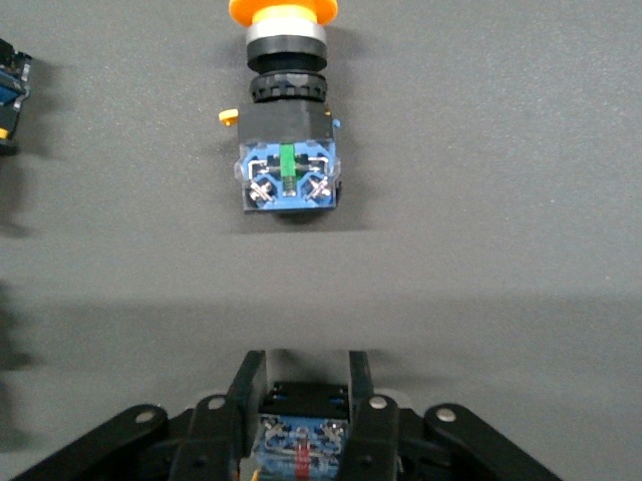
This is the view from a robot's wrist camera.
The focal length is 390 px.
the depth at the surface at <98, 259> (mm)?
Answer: approx. 169 millimetres
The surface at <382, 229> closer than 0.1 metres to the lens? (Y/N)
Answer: N
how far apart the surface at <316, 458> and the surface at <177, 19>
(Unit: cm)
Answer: approx. 18.1 centimetres
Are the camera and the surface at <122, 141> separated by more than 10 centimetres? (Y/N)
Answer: Y
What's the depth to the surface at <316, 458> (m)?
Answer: approx. 0.136 metres
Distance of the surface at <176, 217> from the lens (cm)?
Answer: approx. 16.6 centimetres
